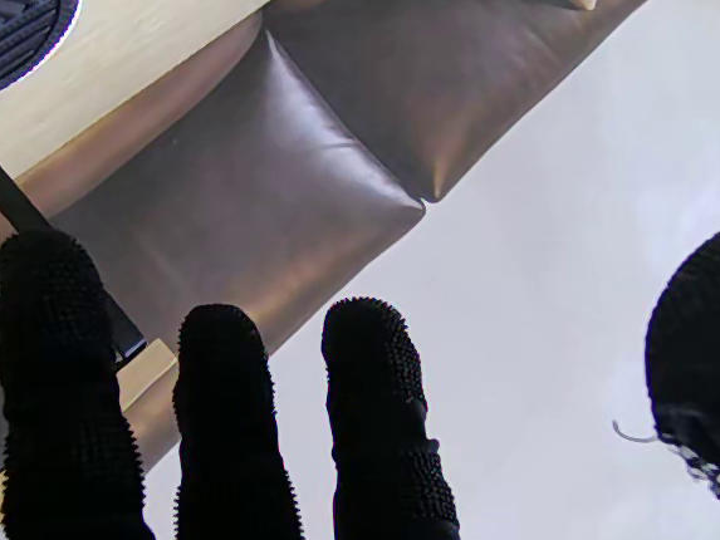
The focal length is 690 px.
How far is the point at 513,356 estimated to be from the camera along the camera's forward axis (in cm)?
59.9

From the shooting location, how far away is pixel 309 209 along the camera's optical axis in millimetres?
557

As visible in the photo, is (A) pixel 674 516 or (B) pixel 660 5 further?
(B) pixel 660 5

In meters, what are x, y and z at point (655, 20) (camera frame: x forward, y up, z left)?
(0.746, 0.235, -0.271)

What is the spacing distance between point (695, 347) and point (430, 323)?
50.1 centimetres

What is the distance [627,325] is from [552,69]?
0.776 ft

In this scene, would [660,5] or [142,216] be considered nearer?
[142,216]

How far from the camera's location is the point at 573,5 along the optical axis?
2.322 feet

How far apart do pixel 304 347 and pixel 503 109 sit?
0.918 ft

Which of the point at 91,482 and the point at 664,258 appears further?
the point at 664,258

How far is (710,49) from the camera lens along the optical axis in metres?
0.765

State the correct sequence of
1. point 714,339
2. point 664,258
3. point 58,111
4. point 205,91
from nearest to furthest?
1. point 714,339
2. point 58,111
3. point 205,91
4. point 664,258

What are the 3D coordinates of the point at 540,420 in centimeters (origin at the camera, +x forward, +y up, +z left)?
(59.4, -12.4, -14.2)

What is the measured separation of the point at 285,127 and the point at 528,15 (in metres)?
0.263

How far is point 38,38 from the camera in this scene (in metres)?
0.192

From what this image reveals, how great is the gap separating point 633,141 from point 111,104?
47.1 cm

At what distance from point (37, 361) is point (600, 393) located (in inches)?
23.16

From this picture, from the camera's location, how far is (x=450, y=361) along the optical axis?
57.7 centimetres

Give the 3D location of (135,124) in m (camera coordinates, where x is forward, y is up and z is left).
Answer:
(0.504, 0.110, 0.169)

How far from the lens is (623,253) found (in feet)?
2.176

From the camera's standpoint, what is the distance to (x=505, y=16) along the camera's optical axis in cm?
67.4

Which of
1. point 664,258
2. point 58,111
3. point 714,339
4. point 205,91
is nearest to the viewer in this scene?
point 714,339

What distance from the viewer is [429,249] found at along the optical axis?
59.1 centimetres
